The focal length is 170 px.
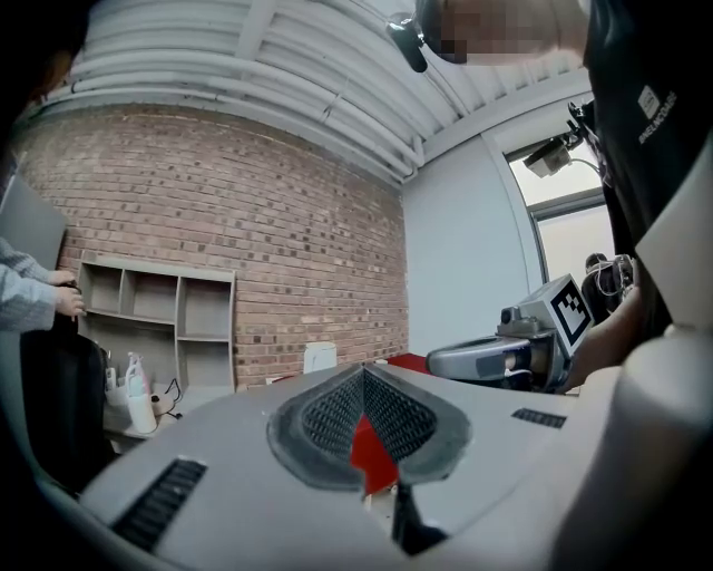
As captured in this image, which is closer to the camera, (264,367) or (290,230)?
(264,367)

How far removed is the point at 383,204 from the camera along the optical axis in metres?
1.605

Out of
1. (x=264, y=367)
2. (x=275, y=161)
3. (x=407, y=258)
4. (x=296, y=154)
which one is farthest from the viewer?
(x=407, y=258)

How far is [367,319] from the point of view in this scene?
4.303ft

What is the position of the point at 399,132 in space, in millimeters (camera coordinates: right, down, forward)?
(400, -1527, 1333)

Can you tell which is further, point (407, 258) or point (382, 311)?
point (407, 258)

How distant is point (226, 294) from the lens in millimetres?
750

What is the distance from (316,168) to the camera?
117.7cm

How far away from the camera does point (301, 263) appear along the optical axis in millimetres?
1041

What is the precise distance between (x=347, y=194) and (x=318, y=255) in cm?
63.5

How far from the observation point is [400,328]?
5.066 ft

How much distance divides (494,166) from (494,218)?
48.7 centimetres

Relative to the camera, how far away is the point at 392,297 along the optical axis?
59.76 inches

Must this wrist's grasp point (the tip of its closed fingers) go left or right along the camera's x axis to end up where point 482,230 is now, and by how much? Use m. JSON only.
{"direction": "right", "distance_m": 0.968}

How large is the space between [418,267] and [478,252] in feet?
1.895

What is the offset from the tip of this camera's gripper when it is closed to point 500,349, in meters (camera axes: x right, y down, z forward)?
(0.125, 0.009, 0.015)

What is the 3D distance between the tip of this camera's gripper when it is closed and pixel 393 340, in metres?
1.467

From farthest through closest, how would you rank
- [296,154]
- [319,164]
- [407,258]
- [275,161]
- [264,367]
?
1. [407,258]
2. [319,164]
3. [296,154]
4. [275,161]
5. [264,367]

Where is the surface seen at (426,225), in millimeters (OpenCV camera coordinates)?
(659, -573, 1557)

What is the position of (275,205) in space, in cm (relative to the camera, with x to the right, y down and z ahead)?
(-54.3, -50.4, 96.7)

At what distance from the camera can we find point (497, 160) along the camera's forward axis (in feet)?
3.235

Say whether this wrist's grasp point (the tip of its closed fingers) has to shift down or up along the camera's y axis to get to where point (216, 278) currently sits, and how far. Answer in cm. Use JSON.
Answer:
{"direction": "up", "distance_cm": 7.8}

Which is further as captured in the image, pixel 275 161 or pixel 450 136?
pixel 450 136

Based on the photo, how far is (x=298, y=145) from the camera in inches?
42.87

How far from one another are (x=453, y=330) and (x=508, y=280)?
0.577 m

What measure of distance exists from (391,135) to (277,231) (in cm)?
119.1

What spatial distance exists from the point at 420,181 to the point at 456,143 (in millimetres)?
542
